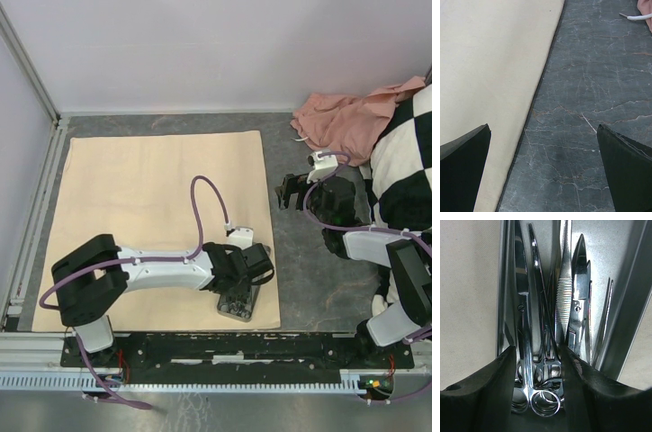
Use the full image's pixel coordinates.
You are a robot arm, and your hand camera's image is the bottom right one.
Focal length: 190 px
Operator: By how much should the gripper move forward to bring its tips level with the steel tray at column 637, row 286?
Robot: 1.1 in
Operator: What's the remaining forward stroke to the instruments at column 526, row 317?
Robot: 0.5 in
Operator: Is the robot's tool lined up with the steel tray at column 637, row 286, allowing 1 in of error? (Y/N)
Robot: N
